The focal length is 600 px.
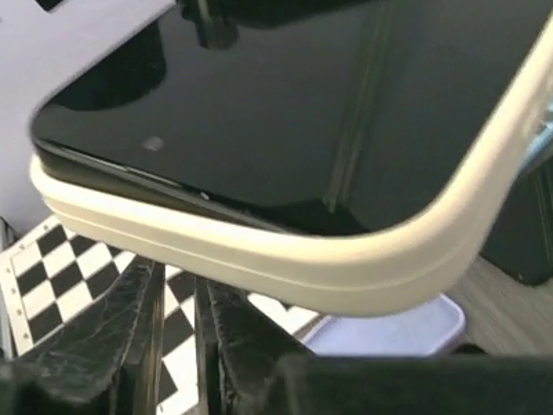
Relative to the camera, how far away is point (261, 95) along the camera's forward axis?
93 millimetres

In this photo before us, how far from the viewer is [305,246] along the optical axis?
7.0 centimetres

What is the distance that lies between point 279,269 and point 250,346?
2.0 centimetres

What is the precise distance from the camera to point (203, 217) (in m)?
0.078

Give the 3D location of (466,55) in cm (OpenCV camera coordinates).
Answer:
(2.7, -2.2, 9.2)

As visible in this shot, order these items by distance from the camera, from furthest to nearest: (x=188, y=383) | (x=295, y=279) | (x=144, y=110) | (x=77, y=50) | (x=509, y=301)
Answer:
(x=77, y=50)
(x=188, y=383)
(x=509, y=301)
(x=144, y=110)
(x=295, y=279)

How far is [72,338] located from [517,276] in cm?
42.4

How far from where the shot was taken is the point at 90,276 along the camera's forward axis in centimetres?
61.4

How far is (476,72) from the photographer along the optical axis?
8.8 centimetres

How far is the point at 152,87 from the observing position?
0.329 feet

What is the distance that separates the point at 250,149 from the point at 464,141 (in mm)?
27

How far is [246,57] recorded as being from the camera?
10.3cm

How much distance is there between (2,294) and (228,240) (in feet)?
2.135

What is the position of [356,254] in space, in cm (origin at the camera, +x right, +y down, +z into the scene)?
(0.8, 0.5, 6.8)

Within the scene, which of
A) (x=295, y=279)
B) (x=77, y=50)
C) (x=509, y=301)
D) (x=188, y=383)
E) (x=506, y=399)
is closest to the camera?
(x=506, y=399)

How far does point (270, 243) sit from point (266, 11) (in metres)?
0.061

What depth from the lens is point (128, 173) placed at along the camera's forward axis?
8.4cm

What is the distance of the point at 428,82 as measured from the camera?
8.9cm

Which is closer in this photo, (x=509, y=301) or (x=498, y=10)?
(x=498, y=10)

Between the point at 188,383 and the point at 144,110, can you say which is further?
the point at 188,383

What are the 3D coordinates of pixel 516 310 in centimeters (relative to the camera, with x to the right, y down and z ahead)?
(16.5, 7.2, 44.6)

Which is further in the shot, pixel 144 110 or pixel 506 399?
pixel 144 110
